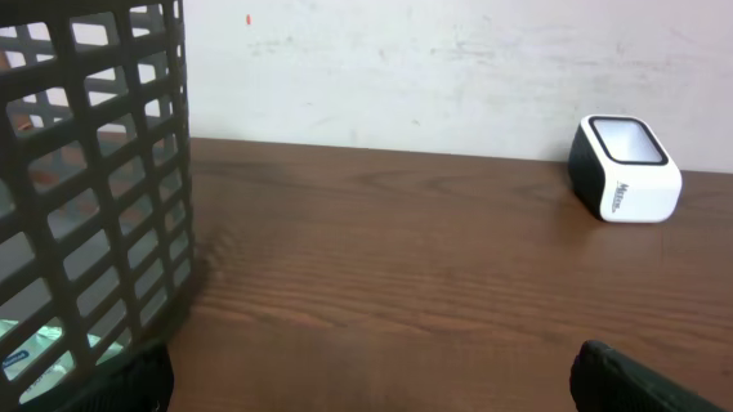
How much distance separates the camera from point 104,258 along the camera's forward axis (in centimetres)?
21.9

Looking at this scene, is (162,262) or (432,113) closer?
(162,262)

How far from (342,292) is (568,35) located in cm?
43.7

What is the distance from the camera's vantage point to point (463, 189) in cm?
51.9

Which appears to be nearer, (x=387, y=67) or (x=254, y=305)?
(x=254, y=305)

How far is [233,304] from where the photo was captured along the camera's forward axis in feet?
1.107

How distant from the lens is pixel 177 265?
325 millimetres

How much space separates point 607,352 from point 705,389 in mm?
290

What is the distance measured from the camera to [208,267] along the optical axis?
0.376 m

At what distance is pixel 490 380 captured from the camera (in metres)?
0.284

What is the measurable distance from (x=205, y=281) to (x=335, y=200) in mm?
178

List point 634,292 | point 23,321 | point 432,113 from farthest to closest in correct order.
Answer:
1. point 432,113
2. point 634,292
3. point 23,321

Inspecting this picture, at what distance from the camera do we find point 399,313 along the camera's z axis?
1.099 feet

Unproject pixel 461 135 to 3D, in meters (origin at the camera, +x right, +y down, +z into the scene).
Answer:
(0.137, -0.100, 0.600)

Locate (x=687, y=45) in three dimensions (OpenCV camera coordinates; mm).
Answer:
(409, -205, 528)

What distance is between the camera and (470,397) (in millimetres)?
272

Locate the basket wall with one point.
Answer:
(72, 177)

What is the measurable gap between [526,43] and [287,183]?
351 mm
